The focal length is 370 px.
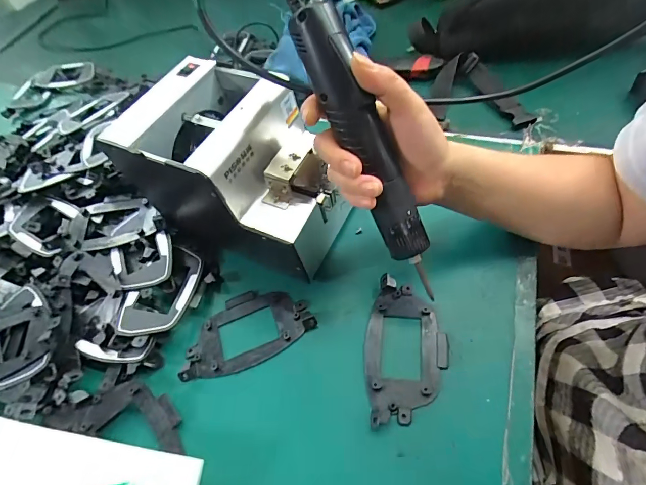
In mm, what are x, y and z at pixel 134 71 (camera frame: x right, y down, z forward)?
(-360, -331, 716)

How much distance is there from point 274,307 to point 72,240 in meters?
0.237

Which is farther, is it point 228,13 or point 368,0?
point 368,0

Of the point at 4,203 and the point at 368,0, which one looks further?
the point at 368,0

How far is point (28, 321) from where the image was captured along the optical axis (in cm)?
37.1

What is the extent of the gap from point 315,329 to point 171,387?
0.134 m

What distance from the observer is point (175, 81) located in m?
0.353

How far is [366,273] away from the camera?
36.8 cm

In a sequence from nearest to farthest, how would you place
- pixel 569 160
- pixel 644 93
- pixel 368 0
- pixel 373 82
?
pixel 373 82, pixel 569 160, pixel 644 93, pixel 368 0

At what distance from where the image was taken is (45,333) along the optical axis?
1.145 feet

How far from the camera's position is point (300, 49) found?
25.6 cm

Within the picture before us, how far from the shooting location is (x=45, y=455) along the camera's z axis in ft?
1.015

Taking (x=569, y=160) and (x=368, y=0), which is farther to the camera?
(x=368, y=0)

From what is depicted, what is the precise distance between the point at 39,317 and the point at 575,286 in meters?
0.612

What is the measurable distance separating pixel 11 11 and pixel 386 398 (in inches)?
41.63

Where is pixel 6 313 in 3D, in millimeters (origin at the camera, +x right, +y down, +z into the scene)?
(-302, 67, 382)

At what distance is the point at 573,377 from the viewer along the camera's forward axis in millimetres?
333

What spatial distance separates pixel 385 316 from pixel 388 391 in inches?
2.51

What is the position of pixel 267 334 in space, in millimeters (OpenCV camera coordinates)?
(-50, 85, 352)

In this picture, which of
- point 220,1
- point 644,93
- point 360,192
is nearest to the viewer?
point 360,192

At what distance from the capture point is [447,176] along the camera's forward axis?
0.285 m

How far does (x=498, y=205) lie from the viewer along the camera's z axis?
1.014 ft

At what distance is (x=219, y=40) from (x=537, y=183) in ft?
0.932
